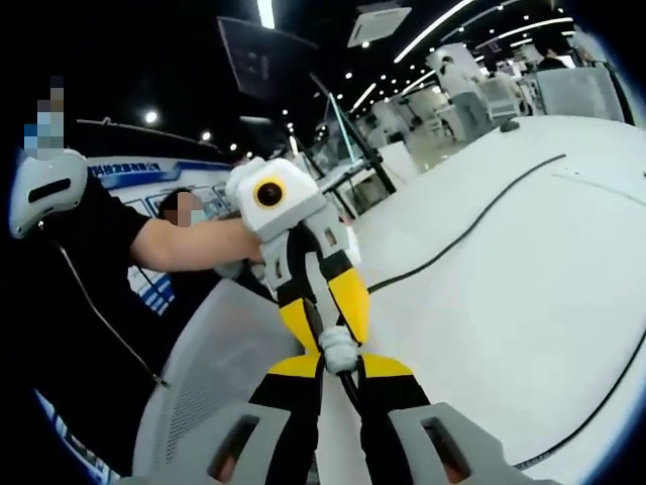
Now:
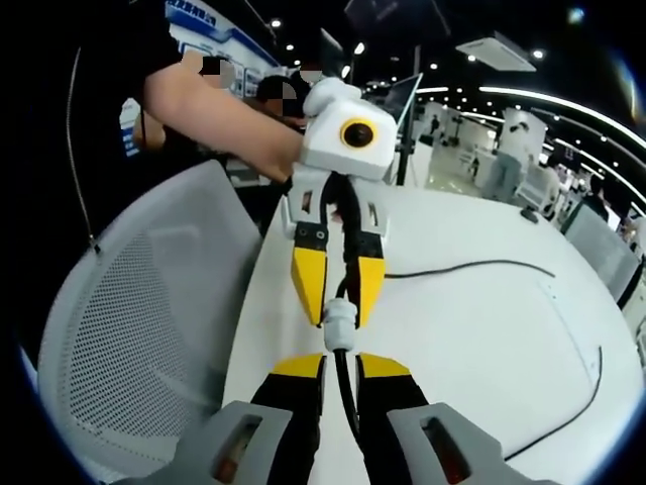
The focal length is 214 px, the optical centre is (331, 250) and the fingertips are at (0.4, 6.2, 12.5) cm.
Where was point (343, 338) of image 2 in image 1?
[337, 362]
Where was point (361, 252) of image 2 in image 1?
[329, 276]
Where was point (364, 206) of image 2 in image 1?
[321, 236]
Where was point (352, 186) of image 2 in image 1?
[308, 227]
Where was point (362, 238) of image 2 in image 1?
[327, 264]
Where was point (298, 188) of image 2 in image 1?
[269, 263]
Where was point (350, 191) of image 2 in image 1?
[308, 232]
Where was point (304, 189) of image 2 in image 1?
[274, 260]
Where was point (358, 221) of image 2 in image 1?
[320, 252]
